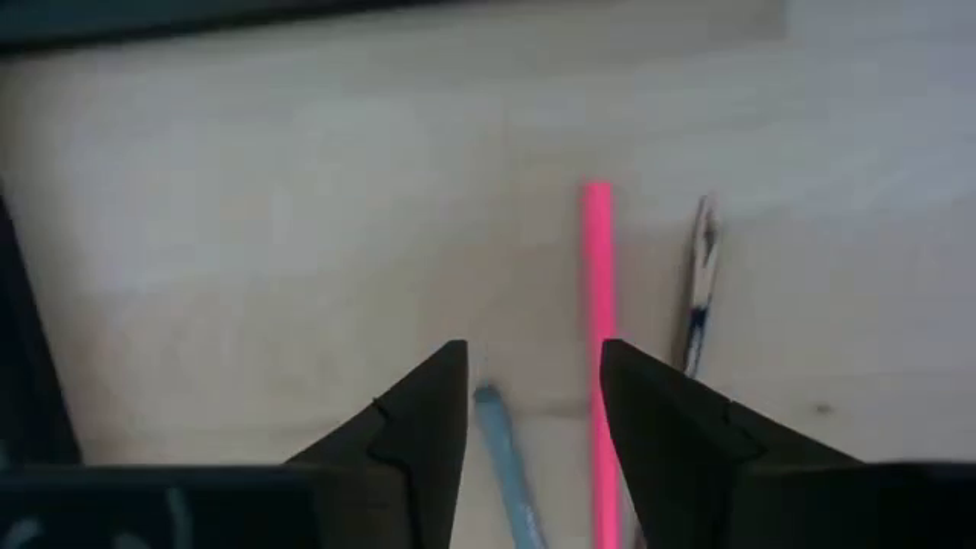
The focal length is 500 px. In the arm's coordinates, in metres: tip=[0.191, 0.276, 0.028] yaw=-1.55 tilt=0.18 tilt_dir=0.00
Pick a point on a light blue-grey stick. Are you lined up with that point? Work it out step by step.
Light blue-grey stick: pixel (490, 406)
Going straight down, the gripper lands at: (527, 325)
Offset right in the picture ≈ -0.010 m
Offset up in the picture ≈ -0.024 m
Picture right, in the arm's axes = (cos(yaw), sin(yaw)) = (cos(-1.55), sin(-1.55)) = (0.021, -1.000)
Picture up, in the arm's axes = (-sin(yaw), cos(yaw)) = (1.000, 0.021)
Move = offset right × picture right + offset up × picture up = -0.010 × (0.021, -1.000) + (-0.024) × (1.000, 0.021) = (-0.024, 0.009) m
Goal = tip + move = (0.191, 0.276) + (-0.024, 0.009) = (0.167, 0.285) m
Distance to move = √((-0.024)² + 0.009²) = 0.026 m
Lined up (within 0.02 m)? 0.026 ≥ 0.02, so no
